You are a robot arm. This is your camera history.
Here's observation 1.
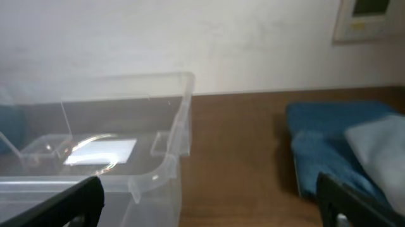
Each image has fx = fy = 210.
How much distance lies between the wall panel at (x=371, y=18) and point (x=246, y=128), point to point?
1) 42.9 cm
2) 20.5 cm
1

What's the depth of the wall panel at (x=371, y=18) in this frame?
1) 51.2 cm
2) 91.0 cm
1

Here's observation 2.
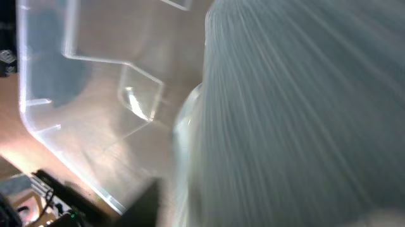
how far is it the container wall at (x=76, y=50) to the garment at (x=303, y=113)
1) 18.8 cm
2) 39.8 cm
2

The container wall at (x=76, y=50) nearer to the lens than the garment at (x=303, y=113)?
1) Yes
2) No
2

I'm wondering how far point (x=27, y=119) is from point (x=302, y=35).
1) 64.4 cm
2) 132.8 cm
1

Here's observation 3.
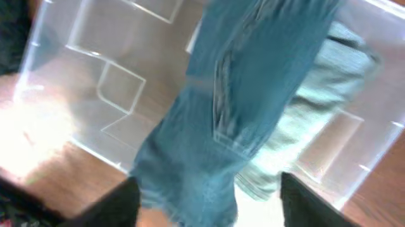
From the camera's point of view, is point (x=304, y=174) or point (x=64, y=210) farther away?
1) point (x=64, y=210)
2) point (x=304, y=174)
1

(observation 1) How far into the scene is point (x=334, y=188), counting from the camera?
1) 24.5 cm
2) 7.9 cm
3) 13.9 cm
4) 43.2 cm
2

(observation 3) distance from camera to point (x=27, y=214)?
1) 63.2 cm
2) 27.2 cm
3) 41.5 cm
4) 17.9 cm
3

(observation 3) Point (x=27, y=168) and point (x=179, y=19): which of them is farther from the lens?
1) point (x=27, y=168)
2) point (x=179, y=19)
1

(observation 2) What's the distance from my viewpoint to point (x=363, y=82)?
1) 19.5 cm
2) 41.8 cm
1

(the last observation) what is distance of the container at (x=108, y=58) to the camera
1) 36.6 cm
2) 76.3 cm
1

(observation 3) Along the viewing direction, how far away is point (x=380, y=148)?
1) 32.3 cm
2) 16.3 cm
1

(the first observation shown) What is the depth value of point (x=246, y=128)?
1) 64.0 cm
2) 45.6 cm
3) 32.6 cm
2

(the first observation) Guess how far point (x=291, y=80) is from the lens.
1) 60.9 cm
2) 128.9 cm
1

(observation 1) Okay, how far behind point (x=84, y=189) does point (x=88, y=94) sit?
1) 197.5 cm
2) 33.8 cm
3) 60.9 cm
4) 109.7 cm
2

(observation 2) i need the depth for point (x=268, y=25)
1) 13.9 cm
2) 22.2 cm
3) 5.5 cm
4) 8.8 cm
2

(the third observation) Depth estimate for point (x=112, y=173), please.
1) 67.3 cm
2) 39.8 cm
2

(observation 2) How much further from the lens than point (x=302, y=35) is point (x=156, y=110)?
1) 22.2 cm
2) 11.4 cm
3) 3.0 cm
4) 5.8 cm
2

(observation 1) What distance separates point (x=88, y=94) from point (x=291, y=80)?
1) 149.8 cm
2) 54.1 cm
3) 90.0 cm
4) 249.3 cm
2

